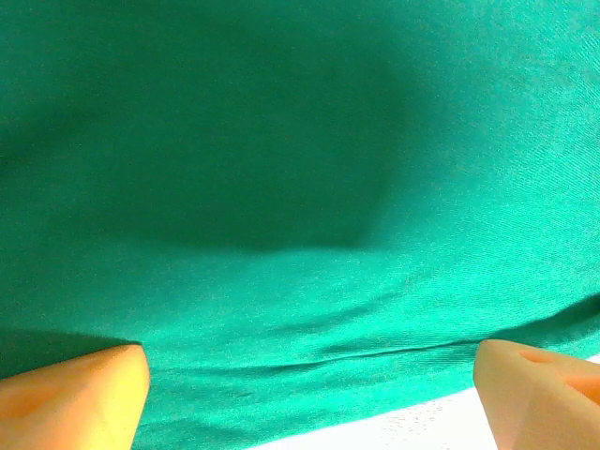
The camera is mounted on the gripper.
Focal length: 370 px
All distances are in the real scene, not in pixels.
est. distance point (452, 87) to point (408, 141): 1.5 centimeters
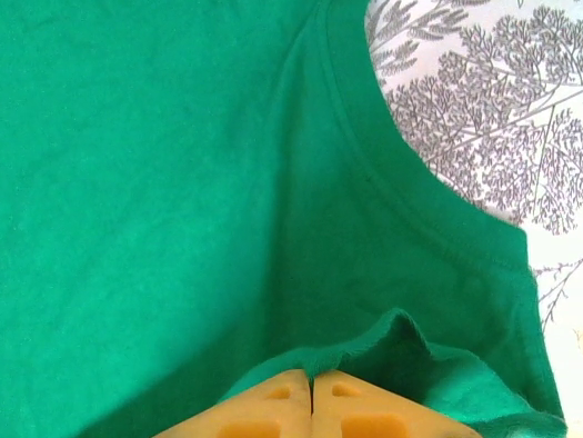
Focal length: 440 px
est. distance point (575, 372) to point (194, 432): 19.2 centimeters
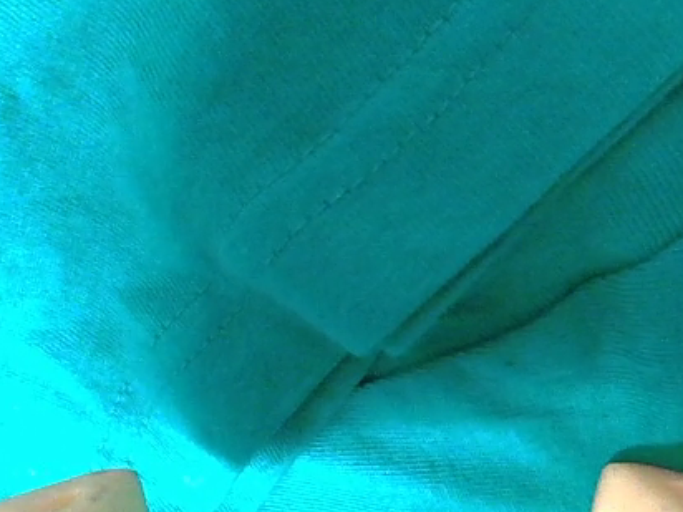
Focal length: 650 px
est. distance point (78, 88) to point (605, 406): 7.8 centimeters
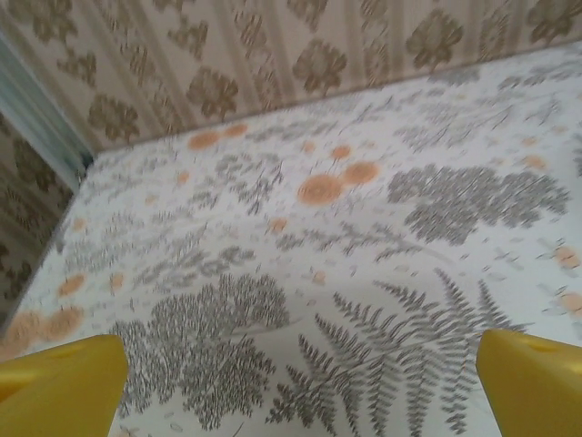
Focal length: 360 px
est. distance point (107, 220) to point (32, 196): 15.3 centimeters
